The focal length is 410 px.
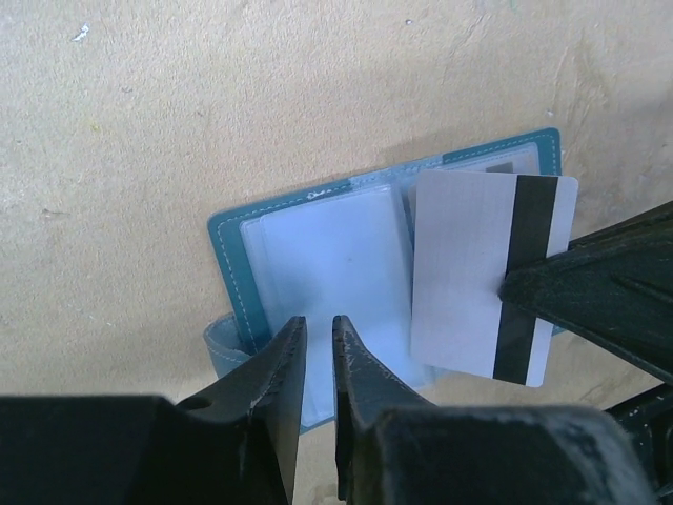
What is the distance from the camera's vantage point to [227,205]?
6.18 inches

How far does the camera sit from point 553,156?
18.8 cm

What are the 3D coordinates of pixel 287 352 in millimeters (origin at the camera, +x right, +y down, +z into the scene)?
(-14, 25, 104)

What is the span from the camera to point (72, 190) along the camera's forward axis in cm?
14.1

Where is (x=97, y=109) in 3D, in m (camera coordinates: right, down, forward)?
(-0.084, -0.050, 0.138)

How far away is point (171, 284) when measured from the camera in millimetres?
157

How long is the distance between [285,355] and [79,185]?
100 mm

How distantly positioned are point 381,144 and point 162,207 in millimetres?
89

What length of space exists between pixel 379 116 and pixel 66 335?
14.6 centimetres

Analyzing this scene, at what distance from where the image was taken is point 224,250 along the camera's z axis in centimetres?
15.6

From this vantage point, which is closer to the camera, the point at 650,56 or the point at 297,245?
the point at 297,245

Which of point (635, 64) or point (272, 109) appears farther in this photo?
point (635, 64)

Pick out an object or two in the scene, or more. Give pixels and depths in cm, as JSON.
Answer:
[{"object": "grey card", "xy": [463, 264], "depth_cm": 15.8}]

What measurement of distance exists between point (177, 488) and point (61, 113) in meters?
0.14

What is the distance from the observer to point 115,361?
6.19 inches

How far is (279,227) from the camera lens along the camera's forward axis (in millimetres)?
159

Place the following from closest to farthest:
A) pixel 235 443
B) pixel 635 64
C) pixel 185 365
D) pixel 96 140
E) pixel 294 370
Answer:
pixel 235 443, pixel 294 370, pixel 96 140, pixel 185 365, pixel 635 64

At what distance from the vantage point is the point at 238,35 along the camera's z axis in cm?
14.6
